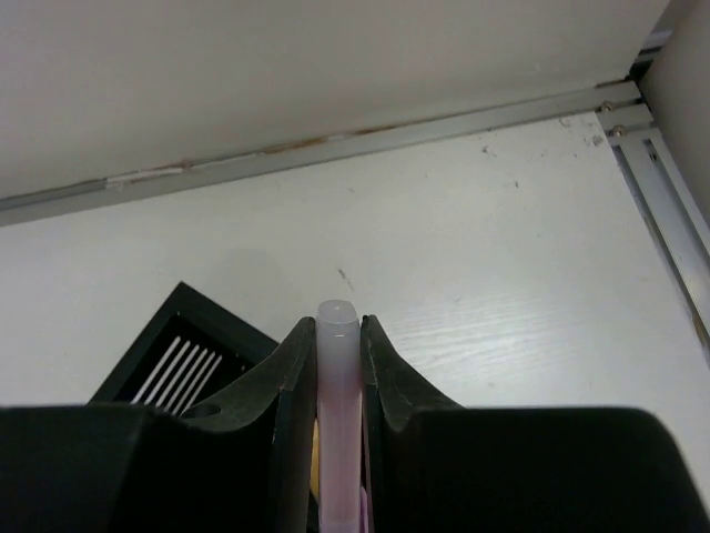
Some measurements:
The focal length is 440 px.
What's the depth to pixel (639, 207)? Roughly is fine.
=> 38 centimetres
depth from camera for pixel (495, 64)
Roughly is fine.
=> 39 centimetres
What distance separates pixel (494, 310) from the camera? Roughly is fine.
=> 35 centimetres
what depth is pixel (686, 187) at
Roughly is fine.
=> 39 centimetres
What's the distance to pixel (408, 307) from the camera position? Roughly is fine.
=> 36 centimetres
i need the depth for pixel (24, 361)
Roughly is fine.
=> 38 centimetres
What's the as-the-crow-flies distance from pixel (686, 187) to pixel (24, 361)? Roughly is fine.
=> 60 centimetres
